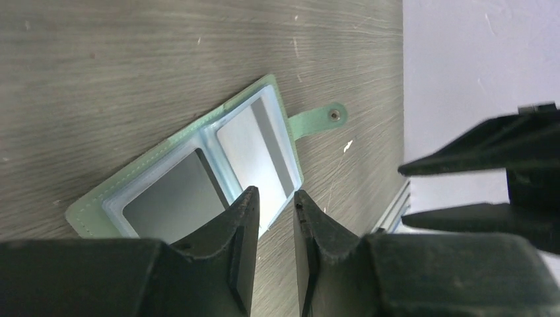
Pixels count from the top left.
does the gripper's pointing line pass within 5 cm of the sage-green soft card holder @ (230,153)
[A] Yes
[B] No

[A] Yes

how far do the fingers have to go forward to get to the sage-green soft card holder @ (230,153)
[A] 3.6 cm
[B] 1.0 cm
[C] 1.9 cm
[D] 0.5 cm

[A] 3.6 cm

